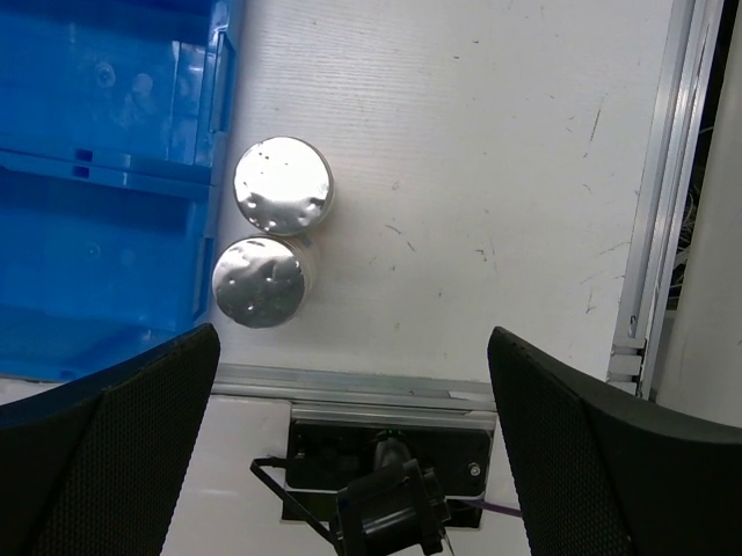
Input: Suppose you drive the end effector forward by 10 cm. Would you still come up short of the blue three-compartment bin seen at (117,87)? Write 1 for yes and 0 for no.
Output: 1
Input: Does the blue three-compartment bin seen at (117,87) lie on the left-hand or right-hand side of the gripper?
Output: Left.
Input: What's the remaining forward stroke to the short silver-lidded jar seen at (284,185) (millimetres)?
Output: 129 mm.
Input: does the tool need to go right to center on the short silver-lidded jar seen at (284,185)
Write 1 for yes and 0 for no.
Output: 0
